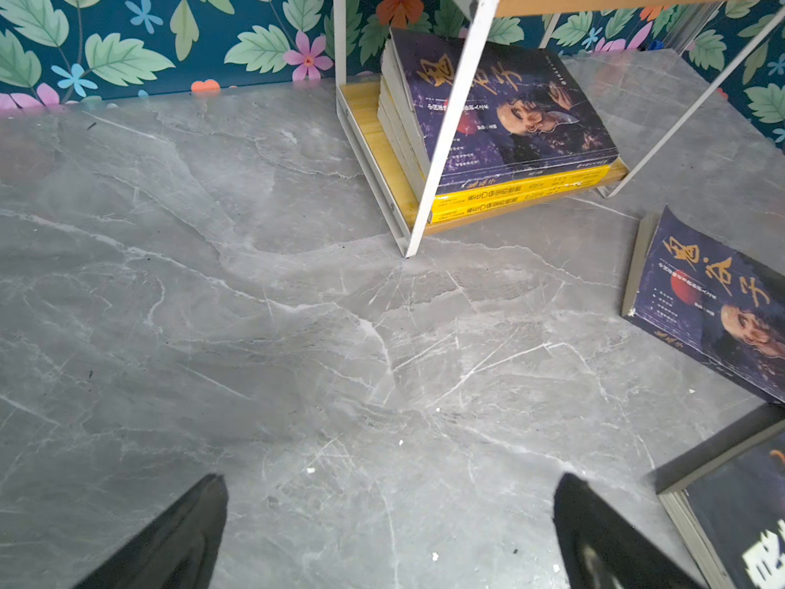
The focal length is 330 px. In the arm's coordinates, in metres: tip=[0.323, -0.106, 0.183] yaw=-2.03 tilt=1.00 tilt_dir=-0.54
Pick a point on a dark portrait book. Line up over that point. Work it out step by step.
Dark portrait book: at (706, 297)
Where the gripper would land: (356, 506)
Error right in the image ≈ 0.368 m
Error up in the image ≈ 0.182 m
Image right, in the arm's axes = (cos(yaw), sin(yaw)) = (cos(-2.03), sin(-2.03)) = (-0.443, -0.896)
Image up, in the arm's axes = (-sin(yaw), cos(yaw)) = (0.896, -0.443)
Move = error right · image right + error up · image up = 0.368 · (-0.443, -0.896) + 0.182 · (0.896, -0.443) = (0.000, -0.410) m
Goal = tip + move = (0.323, -0.106) + (0.000, -0.410) = (0.323, -0.516) m
Distance to move = √(0.000² + (-0.410)²) = 0.410 m
Lined up already (within 0.02 m)? 0.410 ≥ 0.02, so no
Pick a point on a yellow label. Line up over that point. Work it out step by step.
Yellow label: at (579, 177)
Where the gripper would land: (356, 506)
Error right in the image ≈ 0.211 m
Error up in the image ≈ 0.273 m
Image right, in the arm's axes = (cos(yaw), sin(yaw)) = (cos(-2.03), sin(-2.03)) = (-0.443, -0.896)
Image up, in the arm's axes = (-sin(yaw), cos(yaw)) = (0.896, -0.443)
Move = error right · image right + error up · image up = 0.211 · (-0.443, -0.896) + 0.273 · (0.896, -0.443) = (0.151, -0.310) m
Goal = tip + move = (0.323, -0.106) + (0.151, -0.310) = (0.474, -0.416) m
Distance to move = √(0.151² + (-0.310)²) = 0.345 m
Lined up already (within 0.02 m)? 0.345 ≥ 0.02, so no
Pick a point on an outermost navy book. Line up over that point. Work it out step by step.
Outermost navy book: at (533, 129)
Where the gripper would land: (356, 506)
Error right in the image ≈ 0.152 m
Error up in the image ≈ 0.297 m
Image right, in the arm's axes = (cos(yaw), sin(yaw)) = (cos(-2.03), sin(-2.03)) = (-0.443, -0.896)
Image up, in the arm's axes = (-sin(yaw), cos(yaw)) = (0.896, -0.443)
Move = error right · image right + error up · image up = 0.152 · (-0.443, -0.896) + 0.297 · (0.896, -0.443) = (0.199, -0.268) m
Goal = tip + move = (0.323, -0.106) + (0.199, -0.268) = (0.522, -0.374) m
Distance to move = √(0.199² + (-0.268)²) = 0.334 m
Lined up already (within 0.02 m)? 0.334 ≥ 0.02, so no
